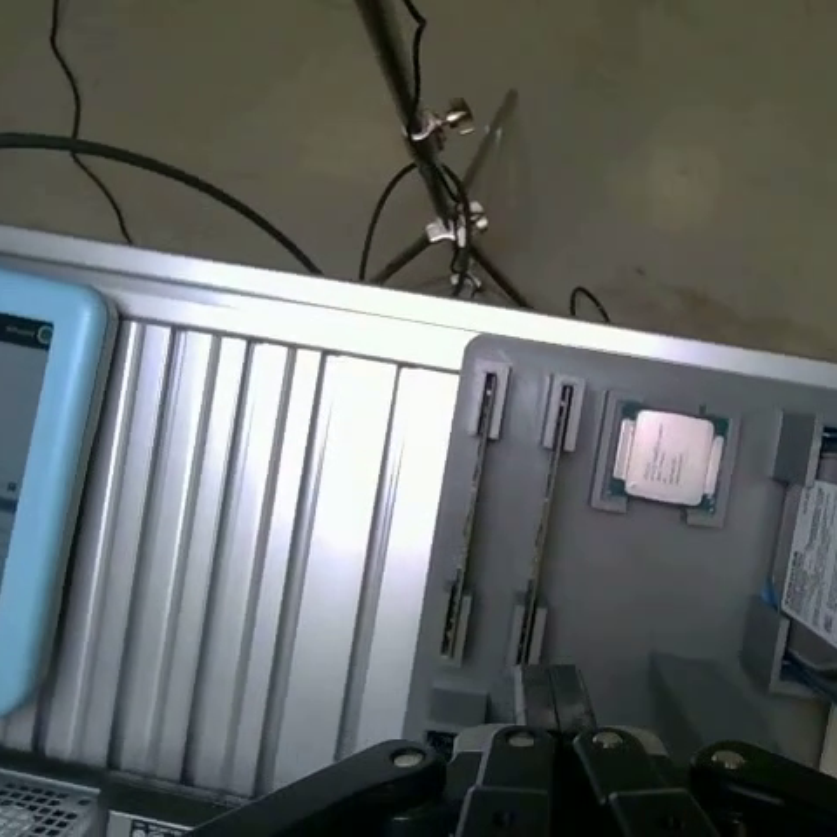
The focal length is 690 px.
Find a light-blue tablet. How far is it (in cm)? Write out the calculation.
Pixel: (21, 340)
Edges: (24, 274), (24, 701)
Apparent size = 701 - 274 = 427 px
Real size ≈ 20.2 cm
Distance from the camera = focal length · real size / apparent size = 690 · 20.2 / 427 = 32.6 cm
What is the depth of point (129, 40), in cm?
120.9
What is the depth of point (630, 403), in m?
0.33
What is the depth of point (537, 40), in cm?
120.8
